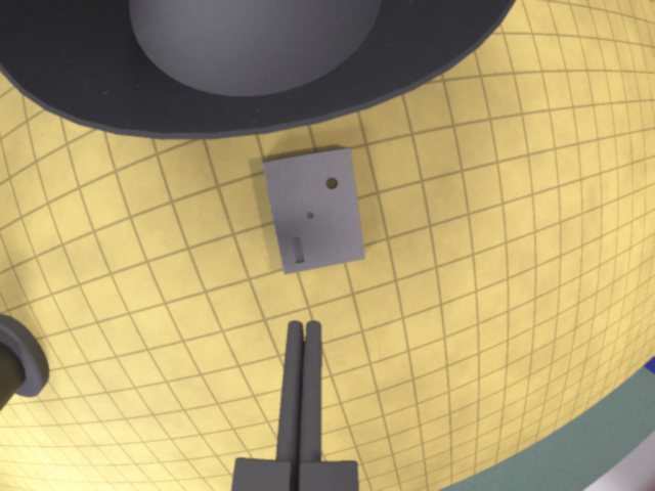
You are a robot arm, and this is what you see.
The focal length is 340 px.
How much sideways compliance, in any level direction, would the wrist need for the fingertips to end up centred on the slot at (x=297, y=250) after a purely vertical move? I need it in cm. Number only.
1
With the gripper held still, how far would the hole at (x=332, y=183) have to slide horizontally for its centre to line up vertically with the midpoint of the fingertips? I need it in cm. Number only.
6
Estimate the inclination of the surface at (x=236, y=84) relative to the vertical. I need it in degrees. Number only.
90
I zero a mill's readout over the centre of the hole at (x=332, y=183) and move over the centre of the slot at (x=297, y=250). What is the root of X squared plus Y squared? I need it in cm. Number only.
5
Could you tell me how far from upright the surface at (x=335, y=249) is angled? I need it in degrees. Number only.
90
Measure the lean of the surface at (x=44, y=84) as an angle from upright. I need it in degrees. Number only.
6
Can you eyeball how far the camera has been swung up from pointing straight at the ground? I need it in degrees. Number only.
18
